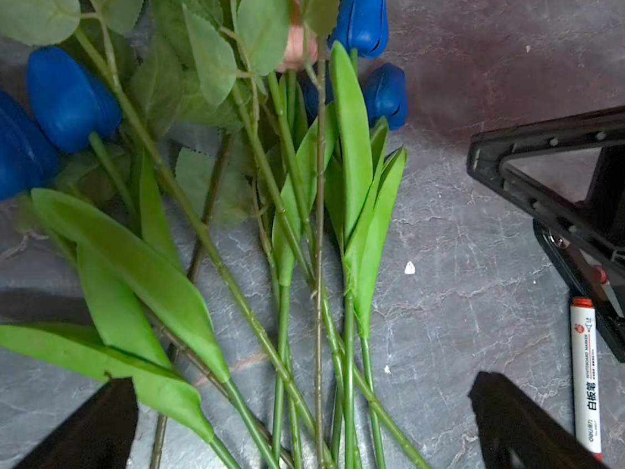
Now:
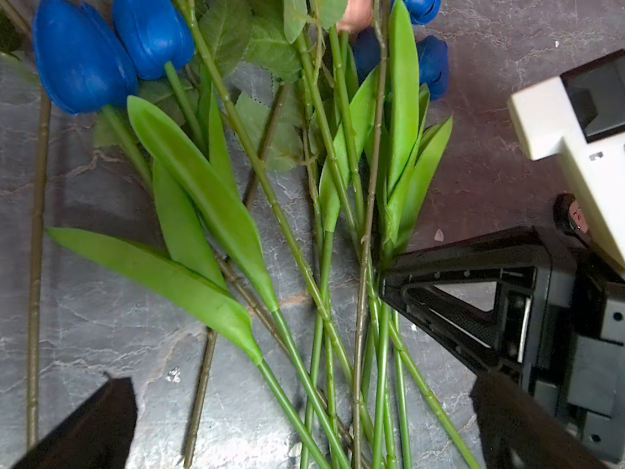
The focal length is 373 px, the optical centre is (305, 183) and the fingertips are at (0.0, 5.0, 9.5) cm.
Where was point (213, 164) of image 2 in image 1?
[145, 238]
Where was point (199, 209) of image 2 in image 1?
[130, 288]
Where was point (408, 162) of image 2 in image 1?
[365, 205]
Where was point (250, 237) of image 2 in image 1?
[193, 307]
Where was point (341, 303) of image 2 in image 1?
[305, 355]
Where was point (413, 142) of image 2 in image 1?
[368, 184]
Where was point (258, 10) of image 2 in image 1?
[188, 64]
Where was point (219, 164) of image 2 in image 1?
[153, 234]
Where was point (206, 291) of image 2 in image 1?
[144, 375]
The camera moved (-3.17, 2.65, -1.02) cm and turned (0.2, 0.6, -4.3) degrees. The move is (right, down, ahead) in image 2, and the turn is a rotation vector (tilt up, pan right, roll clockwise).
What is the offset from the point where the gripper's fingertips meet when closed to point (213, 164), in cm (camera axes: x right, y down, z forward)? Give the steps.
In image 1: (145, 238)
Lens distortion: small
Corrected for the turn = (145, 238) rotated by (-0.2, -0.6, 4.3) degrees = (137, 227)
Disparity in x = 137 - 213 = -76 px
Pixels from centre = 137 - 305 = -168 px
Depth = (focal length · move right - pixels from centre · move ahead) / disparity = (373 · (-3.17) - (-168) · (-1.02)) / (-76) = (-1182.41 - 171.36) / (-76) = -1353.77 / (-76) = 17.8 cm
Right of the camera = (x - centre x) · depth / focal length = (213 - 305) · 17.8 / 373 = -4.4 cm
Down from the camera = (y - centre y) · depth / focal length = (164 - 183) · 17.8 / 373 = -0.9 cm
From the fingertips = (right, down, depth) - fingertips = (-4.4, -0.9, 17.8) - (0.0, 5.0, 9.5) = (-4.4, -5.9, 8.3) cm
Would the fingertips close on that exact spot? no
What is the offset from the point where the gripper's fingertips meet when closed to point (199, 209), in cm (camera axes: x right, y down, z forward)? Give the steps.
In image 1: (130, 288)
Lens distortion: small
Corrected for the turn = (130, 288) rotated by (-0.2, -0.6, 4.3) degrees = (118, 276)
Disparity in x = 118 - 199 = -81 px
Pixels from centre = 118 - 305 = -187 px
Depth = (focal length · move right - pixels from centre · move ahead) / disparity = (373 · (-3.17) - (-187) · (-1.02)) / (-81) = (-1182.41 - 190.74) / (-81) = -1373.15 / (-81) = 17.0 cm
Right of the camera = (x - centre x) · depth / focal length = (199 - 305) · 17.0 / 373 = -4.8 cm
Down from the camera = (y - centre y) · depth / focal length = (209 - 183) · 17.0 / 373 = 1.2 cm
From the fingertips = (right, down, depth) - fingertips = (-4.8, 1.2, 17.0) - (0.0, 5.0, 9.5) = (-4.8, -3.8, 7.5) cm
Would the fingertips close on that exact spot? no
